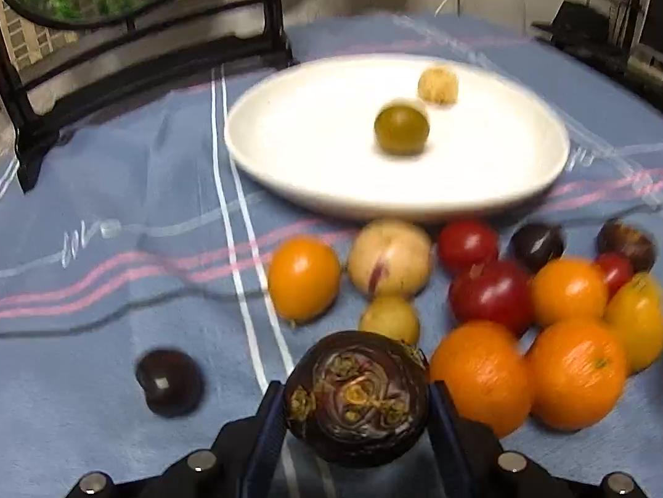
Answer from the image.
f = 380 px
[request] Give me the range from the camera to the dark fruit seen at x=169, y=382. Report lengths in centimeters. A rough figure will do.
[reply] 14cm
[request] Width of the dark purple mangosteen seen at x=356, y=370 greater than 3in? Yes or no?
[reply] No
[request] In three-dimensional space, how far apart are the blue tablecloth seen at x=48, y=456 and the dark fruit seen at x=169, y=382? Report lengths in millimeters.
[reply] 88mm
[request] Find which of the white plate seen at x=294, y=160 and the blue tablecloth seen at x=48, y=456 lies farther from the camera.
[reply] The white plate
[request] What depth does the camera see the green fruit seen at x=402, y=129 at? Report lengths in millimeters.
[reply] 235mm
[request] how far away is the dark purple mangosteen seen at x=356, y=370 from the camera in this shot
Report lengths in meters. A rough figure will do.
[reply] 0.11m
